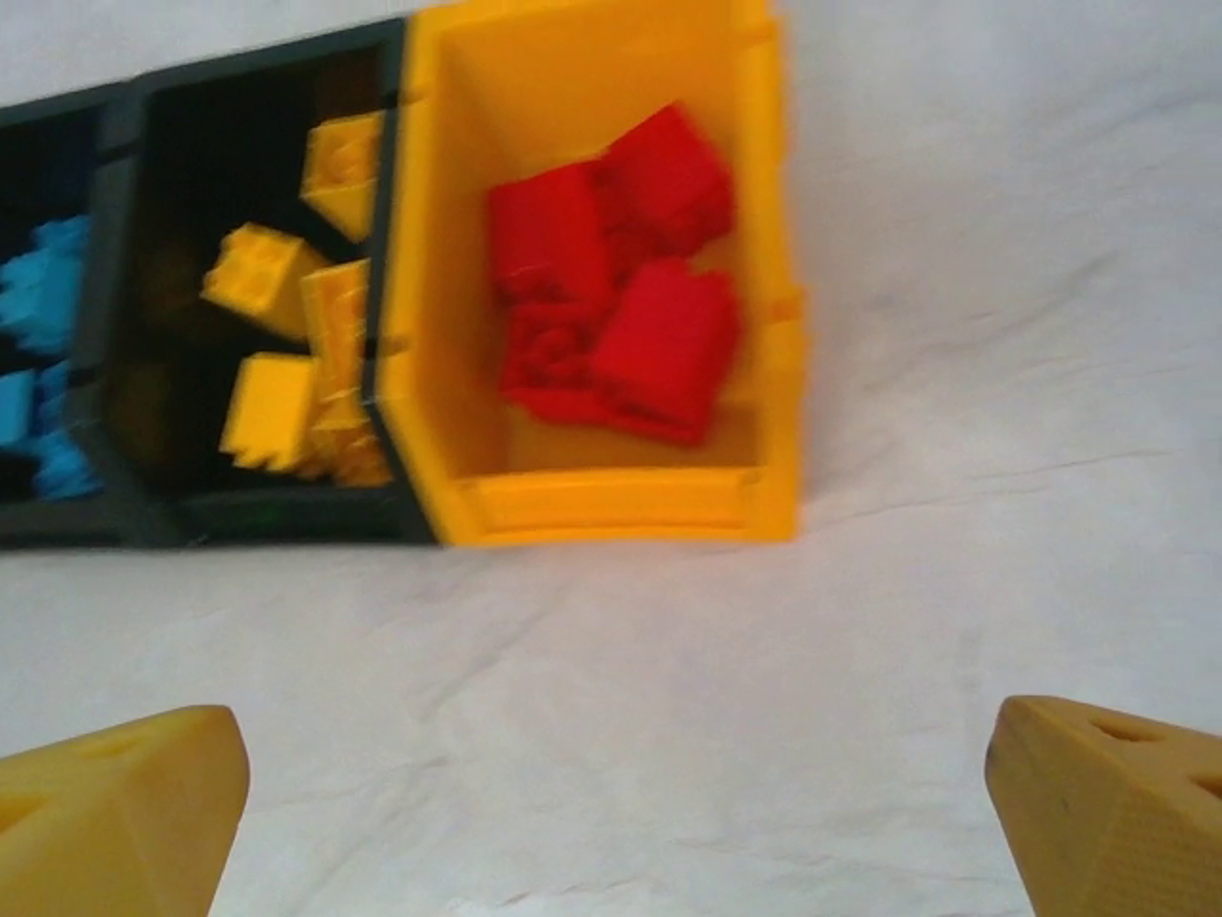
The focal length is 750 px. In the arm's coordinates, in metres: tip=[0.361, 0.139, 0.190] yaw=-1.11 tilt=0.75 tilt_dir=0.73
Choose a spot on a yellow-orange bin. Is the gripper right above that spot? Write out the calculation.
Yellow-orange bin: at (611, 505)
Where the gripper would land: (737, 690)
Error right in the picture ≈ -0.033 m
Error up in the picture ≈ 0.059 m
Picture right, in the arm's axes = (cos(yaw), sin(yaw)) = (cos(-1.11), sin(-1.11)) = (0.445, -0.896)
Picture up, in the arm's axes = (-sin(yaw), cos(yaw)) = (0.896, 0.445)
Move = error right * picture right + error up * picture up = -0.033 * (0.445, -0.896) + 0.059 * (0.896, 0.445) = (0.038, 0.056) m
Target = tip + move = (0.361, 0.139) + (0.038, 0.056) = (0.399, 0.195) m
Distance to move = sqrt(0.038^2 + 0.056^2) = 0.068 m
Lined up (within 0.02 m)? 0.068 >= 0.02, so no
